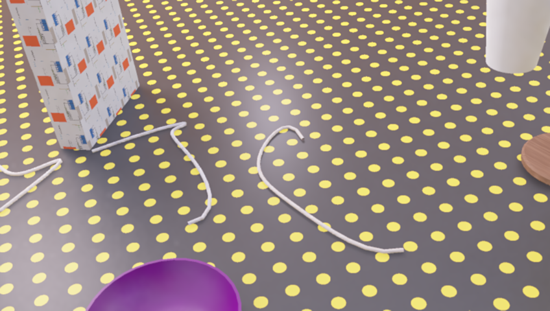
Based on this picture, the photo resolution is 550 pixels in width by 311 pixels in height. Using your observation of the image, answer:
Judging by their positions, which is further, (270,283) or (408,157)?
(408,157)

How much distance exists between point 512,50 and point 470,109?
33.2cm

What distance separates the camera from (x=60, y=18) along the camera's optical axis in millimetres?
825

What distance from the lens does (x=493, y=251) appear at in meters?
0.678

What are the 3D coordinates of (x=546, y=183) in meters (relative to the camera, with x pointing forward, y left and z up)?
(0.761, -0.352, -0.037)

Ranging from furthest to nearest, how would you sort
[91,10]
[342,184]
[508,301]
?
[91,10], [342,184], [508,301]

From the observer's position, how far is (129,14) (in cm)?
136.8

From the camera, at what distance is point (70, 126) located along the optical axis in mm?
900

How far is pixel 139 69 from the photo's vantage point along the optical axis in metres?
1.136

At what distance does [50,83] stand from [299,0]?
2.206 feet

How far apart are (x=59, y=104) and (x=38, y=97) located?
0.231 metres

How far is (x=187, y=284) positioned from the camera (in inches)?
25.86

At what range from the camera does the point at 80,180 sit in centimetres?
85.9

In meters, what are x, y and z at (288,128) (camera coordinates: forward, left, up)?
(0.922, -0.021, 0.042)

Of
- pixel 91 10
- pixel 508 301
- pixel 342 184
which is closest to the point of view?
pixel 508 301

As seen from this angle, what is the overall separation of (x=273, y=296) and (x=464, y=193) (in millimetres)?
292

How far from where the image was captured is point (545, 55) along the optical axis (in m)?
1.041

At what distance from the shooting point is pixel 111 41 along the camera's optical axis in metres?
0.968

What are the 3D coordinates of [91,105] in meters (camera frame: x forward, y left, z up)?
(0.917, 0.287, 0.077)

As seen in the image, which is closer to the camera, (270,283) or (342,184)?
(270,283)

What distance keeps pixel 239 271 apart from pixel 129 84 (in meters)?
0.489

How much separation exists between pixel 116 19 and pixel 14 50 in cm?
40.5
